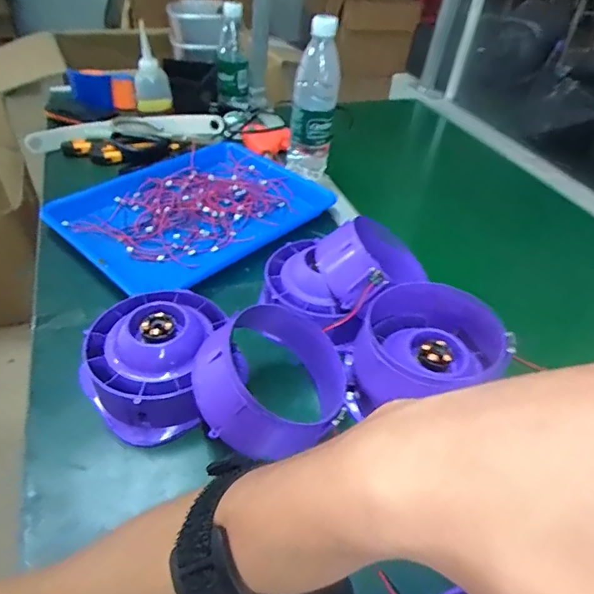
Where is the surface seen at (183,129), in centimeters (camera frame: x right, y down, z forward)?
(-19.9, -29.2, 78.4)

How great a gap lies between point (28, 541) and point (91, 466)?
6.3 centimetres

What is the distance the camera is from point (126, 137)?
724 mm

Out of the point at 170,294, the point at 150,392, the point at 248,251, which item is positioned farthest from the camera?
the point at 248,251

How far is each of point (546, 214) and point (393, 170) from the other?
15.38 inches

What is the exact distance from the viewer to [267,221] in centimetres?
62.5

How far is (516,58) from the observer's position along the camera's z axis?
1021 mm

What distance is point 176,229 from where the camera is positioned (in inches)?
23.39

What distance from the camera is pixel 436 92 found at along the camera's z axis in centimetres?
108.8

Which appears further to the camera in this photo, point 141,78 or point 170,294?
point 141,78

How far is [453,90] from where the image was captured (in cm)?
106.1

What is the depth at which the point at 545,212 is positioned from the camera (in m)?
1.103

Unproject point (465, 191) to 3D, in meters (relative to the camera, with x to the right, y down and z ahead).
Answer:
(0.425, -0.265, 1.133)

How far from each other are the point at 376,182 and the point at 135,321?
2.683 ft

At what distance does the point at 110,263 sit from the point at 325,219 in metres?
0.304

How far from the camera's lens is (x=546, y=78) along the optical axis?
1.018 meters

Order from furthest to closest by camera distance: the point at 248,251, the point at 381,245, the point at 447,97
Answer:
the point at 447,97 → the point at 248,251 → the point at 381,245

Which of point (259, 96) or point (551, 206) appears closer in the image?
point (259, 96)

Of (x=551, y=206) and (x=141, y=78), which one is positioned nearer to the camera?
(x=141, y=78)

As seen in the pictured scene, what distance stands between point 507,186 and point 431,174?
19.2 centimetres

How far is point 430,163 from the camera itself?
3.718ft

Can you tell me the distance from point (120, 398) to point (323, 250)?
24.5 cm

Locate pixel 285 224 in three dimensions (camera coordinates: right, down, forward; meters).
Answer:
(-0.016, -0.099, 0.615)
